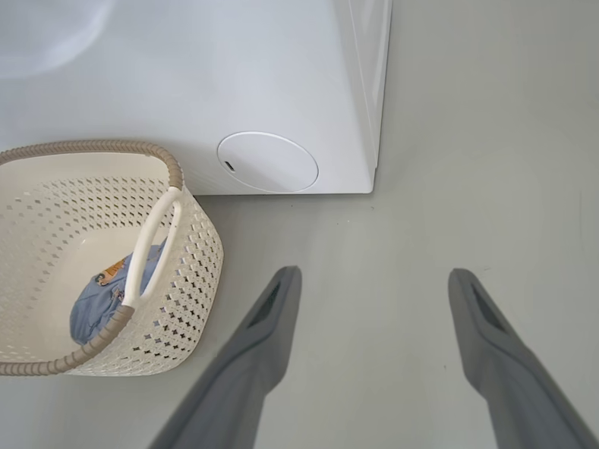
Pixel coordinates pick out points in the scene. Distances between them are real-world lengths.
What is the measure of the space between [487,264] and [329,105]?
224 millimetres

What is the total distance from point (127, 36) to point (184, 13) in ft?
0.18

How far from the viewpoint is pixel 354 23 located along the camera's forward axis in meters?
0.28

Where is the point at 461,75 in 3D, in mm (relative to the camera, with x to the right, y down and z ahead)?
(224, -208, 493)

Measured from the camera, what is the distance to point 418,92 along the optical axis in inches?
19.63

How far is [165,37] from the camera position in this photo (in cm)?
28.6

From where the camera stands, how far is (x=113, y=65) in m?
0.32

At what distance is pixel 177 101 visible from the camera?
0.34 meters

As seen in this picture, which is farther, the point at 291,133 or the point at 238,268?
the point at 238,268

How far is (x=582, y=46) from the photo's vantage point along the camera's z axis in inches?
18.03

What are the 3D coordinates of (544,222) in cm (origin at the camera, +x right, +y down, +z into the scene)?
(25.9, -0.1, 36.4)

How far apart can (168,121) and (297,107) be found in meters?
0.13

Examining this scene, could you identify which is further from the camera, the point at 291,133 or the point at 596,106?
the point at 596,106

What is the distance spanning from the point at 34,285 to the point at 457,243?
1.632ft

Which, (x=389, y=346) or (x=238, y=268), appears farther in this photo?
(x=238, y=268)

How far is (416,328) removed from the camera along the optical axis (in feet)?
1.17

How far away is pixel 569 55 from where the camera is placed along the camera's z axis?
1.500 ft
